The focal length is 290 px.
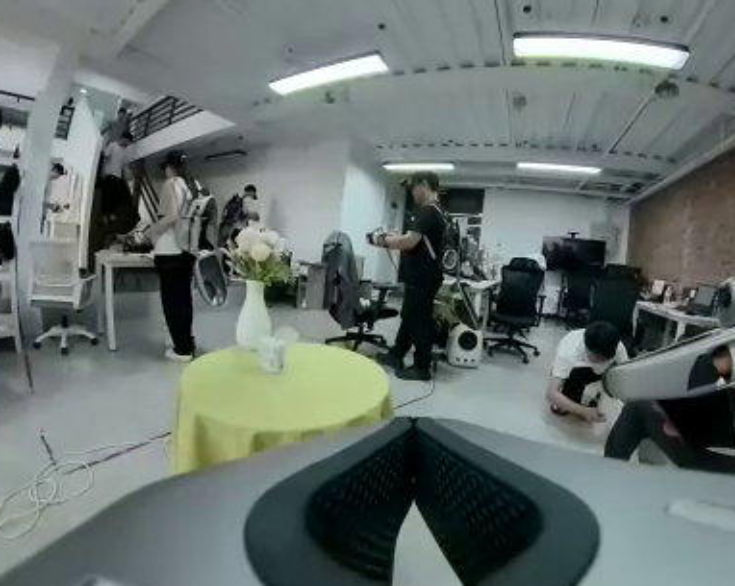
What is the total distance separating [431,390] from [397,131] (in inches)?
147.37

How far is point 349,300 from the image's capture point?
95.48 inches

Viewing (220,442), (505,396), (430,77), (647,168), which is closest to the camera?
(220,442)

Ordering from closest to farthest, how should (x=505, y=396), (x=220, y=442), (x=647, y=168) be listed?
(x=220, y=442) → (x=505, y=396) → (x=647, y=168)

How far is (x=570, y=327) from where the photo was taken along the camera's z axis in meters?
4.373

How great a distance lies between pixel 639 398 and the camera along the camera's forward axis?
0.464 feet

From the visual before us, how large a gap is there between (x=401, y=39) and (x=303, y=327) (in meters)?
3.104

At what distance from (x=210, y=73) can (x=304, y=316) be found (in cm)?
321.5

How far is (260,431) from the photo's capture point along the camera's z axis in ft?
1.526

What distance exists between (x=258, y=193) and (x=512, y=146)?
169.32 inches

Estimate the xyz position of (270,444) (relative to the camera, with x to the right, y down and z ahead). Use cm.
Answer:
(-17.2, 26.2, 47.1)

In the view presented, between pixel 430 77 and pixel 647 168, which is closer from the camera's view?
pixel 430 77

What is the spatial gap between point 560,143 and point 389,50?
2.837 metres

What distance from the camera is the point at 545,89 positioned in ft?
6.749

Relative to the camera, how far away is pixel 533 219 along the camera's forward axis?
183.82 inches

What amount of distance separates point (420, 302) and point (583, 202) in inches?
175.67

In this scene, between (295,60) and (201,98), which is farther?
(201,98)

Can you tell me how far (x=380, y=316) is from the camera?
264.4cm

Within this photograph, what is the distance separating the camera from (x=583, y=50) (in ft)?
3.985

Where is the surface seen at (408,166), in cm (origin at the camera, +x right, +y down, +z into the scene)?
(62.6, -202.3, 434.3)

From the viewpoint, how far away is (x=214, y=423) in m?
0.483

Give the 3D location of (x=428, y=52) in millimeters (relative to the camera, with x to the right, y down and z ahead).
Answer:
(491, -2198, 2139)
